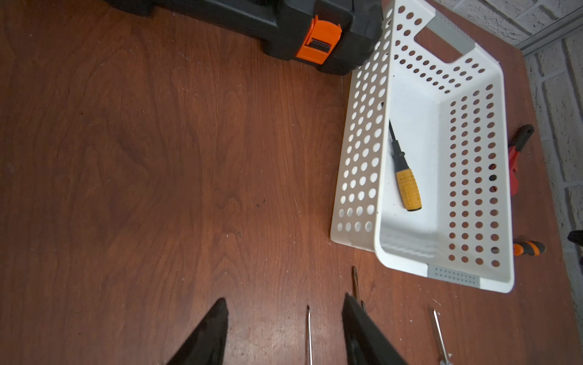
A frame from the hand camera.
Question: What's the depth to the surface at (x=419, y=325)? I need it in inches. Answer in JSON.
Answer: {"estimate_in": 11.0}

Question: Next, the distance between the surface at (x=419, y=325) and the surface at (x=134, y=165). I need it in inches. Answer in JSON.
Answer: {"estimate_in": 15.2}

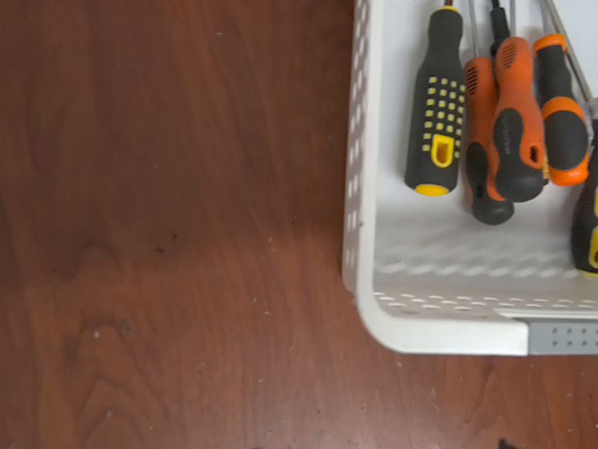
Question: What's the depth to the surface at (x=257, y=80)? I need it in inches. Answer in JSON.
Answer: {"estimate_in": 9.4}

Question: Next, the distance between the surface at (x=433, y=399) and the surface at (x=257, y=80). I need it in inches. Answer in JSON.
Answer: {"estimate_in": 7.1}

